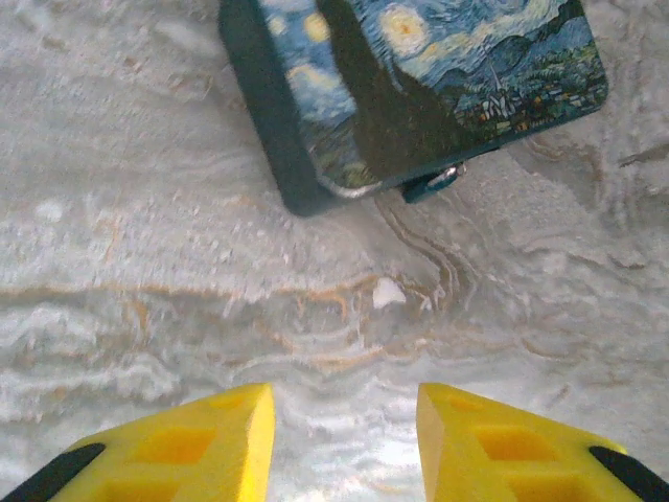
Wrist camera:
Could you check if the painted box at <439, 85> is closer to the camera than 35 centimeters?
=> yes
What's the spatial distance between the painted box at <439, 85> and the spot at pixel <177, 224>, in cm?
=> 14.4 centimeters
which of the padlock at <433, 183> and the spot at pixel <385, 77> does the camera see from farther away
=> the padlock at <433, 183>
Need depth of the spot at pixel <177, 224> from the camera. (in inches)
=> 8.3 inches
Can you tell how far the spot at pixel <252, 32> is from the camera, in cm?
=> 17.0 centimeters
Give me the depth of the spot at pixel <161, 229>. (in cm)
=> 20.8 centimeters
